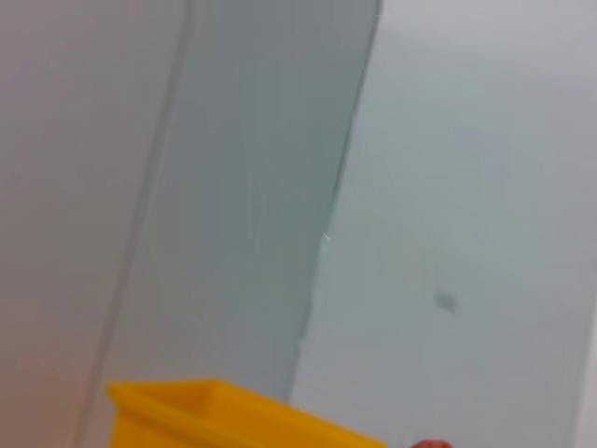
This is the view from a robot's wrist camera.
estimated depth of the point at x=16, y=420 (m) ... 0.46
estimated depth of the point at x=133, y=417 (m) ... 0.42
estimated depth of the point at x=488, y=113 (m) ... 0.89
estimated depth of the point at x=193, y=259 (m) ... 0.61
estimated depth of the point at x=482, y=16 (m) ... 0.92
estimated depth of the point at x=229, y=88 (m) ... 0.63
